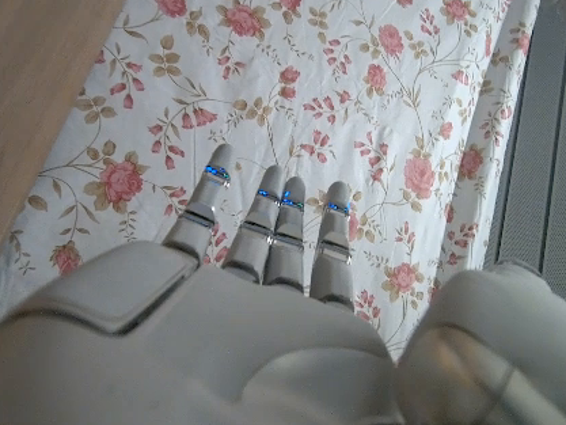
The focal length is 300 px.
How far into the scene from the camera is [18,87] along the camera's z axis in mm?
336

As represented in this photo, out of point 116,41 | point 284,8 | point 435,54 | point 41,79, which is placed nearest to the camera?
point 41,79

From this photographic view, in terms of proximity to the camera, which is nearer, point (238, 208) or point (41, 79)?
point (41, 79)

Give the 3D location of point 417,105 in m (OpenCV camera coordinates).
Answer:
(0.293, -0.214, 0.641)

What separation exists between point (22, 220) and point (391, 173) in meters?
0.61

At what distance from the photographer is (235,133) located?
1.736ft

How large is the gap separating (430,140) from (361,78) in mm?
197

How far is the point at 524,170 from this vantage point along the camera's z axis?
137.3cm

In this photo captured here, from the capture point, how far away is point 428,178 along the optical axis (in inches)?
24.82

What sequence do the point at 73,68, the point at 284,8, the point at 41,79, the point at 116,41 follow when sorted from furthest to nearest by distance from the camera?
the point at 284,8
the point at 116,41
the point at 73,68
the point at 41,79

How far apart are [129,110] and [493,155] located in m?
0.75

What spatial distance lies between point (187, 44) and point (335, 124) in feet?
0.94

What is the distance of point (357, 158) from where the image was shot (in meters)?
0.59

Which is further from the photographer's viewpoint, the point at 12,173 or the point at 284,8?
the point at 284,8

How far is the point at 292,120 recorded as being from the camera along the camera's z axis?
1.843 feet

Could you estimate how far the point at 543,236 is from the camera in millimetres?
1213

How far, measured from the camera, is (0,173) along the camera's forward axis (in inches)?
14.14

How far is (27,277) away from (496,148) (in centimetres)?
90.9

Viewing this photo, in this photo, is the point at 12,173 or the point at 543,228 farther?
the point at 543,228

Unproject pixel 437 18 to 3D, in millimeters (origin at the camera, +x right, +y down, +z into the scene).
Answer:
(355, -408, 678)

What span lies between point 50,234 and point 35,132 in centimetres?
12.9

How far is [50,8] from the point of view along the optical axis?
13.52 inches

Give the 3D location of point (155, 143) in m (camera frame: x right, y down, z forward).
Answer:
(-0.198, -0.100, 0.491)
